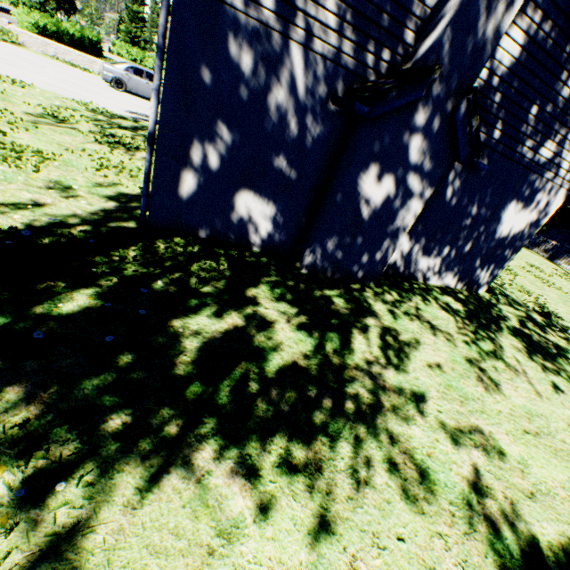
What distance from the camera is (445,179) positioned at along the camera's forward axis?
6.43 metres

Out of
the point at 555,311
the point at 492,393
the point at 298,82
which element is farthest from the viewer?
the point at 555,311

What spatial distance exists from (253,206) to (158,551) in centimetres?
496

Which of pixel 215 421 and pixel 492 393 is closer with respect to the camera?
pixel 215 421

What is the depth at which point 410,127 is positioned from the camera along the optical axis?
4.88m

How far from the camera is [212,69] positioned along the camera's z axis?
4.16 meters

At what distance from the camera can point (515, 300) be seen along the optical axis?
10234mm

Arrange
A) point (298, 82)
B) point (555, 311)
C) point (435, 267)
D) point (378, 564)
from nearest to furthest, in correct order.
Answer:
point (378, 564)
point (298, 82)
point (435, 267)
point (555, 311)

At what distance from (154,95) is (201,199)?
1.65m

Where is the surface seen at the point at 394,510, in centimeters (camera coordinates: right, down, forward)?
(104, 215, 272)

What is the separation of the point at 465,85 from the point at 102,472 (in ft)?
22.7

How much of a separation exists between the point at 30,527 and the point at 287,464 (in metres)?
1.88

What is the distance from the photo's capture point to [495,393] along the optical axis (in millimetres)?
4953

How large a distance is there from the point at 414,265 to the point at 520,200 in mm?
3118

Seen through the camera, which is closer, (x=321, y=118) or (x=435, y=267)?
(x=321, y=118)

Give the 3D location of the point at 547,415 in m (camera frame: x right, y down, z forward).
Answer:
(4.56, 2.27, 4.96)

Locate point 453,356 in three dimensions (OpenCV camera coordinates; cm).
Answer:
(324, 138, 547)

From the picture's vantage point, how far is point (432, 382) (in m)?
4.57

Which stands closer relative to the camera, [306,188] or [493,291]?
[306,188]

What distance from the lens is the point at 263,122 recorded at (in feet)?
15.6

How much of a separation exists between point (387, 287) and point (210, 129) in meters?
5.20

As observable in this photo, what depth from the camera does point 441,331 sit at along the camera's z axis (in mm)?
6145

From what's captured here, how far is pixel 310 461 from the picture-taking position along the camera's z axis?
9.24ft
